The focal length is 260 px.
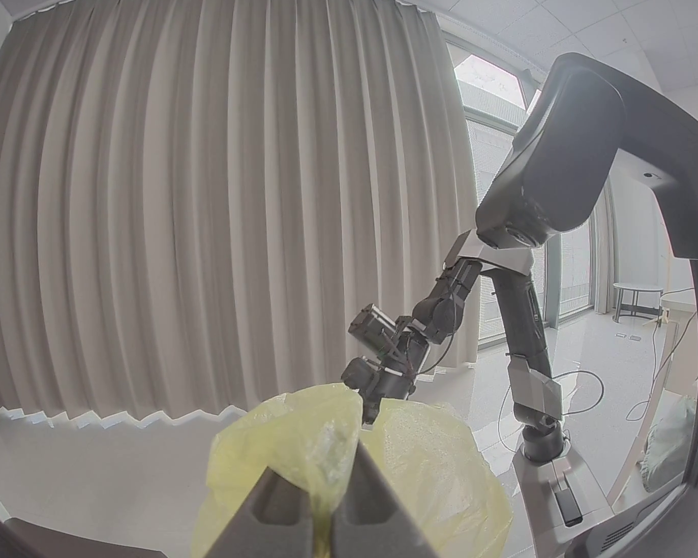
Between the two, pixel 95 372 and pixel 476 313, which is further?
pixel 476 313

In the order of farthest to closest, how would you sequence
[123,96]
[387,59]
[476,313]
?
[476,313], [387,59], [123,96]

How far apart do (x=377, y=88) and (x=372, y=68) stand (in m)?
0.16

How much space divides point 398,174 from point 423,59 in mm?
1012

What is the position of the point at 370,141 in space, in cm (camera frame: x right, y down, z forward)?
(13.6, -77.9, 140.2)

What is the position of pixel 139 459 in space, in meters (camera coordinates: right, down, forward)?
(-0.919, 0.824, 0.792)

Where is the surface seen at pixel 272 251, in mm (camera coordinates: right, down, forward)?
(-386, -140, 1300)

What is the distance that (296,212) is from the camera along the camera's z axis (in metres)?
1.32

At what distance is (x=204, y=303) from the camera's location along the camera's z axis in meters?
1.20

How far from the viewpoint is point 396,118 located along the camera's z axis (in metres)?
1.46

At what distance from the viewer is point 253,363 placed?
52.38 inches

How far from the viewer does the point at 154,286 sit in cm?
108.2

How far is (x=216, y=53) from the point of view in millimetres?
1074

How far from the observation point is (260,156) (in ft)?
3.98

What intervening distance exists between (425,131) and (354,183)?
624 mm

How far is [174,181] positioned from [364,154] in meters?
1.04

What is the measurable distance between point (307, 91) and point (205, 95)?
56.6cm

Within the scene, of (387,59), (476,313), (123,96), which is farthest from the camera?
(476,313)

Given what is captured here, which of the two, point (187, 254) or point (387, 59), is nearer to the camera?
point (187, 254)

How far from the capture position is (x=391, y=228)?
1525mm

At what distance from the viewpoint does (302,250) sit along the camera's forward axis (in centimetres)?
134.2

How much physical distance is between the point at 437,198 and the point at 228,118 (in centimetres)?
132.8

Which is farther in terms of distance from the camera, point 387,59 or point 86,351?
point 387,59
